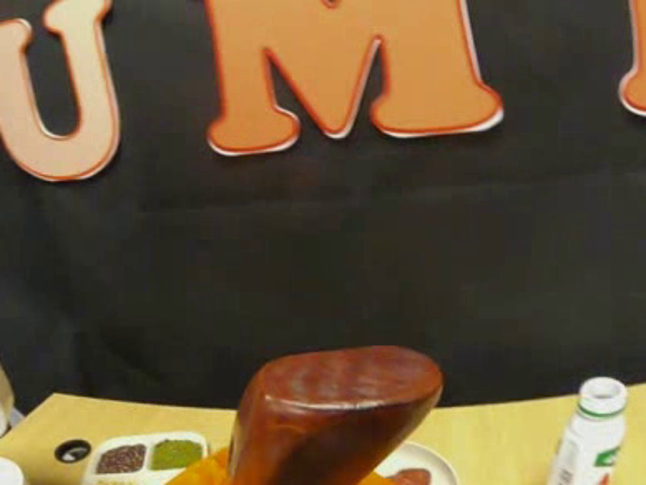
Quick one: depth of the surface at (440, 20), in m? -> 0.606
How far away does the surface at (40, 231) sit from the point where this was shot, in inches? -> 36.0
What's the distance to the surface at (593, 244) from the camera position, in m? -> 0.665
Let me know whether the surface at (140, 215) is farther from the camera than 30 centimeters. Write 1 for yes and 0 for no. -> 1
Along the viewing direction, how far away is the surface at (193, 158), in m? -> 0.742
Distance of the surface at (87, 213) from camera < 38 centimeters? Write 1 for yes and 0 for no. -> 0
